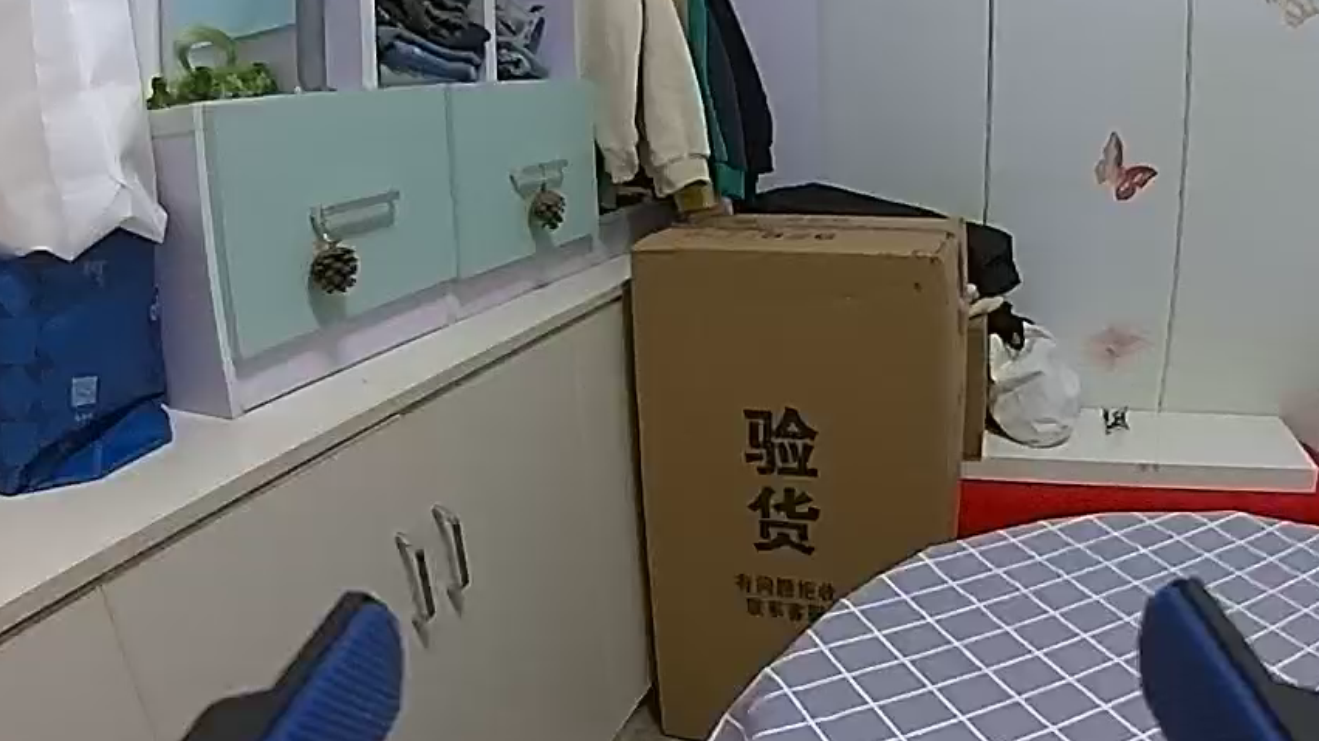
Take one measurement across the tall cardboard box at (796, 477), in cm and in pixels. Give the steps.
True span ≈ 45.5 cm
Opposite edges: (643, 477), (957, 477)
Apparent span = 957 - 643 = 314 px
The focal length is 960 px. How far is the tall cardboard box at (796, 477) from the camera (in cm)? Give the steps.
Depth = focal length * true span / apparent span = 960 * 45.5 / 314 = 139.1 cm
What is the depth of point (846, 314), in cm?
124.8
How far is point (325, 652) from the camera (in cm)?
9.3
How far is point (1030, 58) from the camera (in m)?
1.774
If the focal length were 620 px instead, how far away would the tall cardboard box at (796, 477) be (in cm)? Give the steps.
Depth = focal length * true span / apparent span = 620 * 45.5 / 314 = 89.8 cm
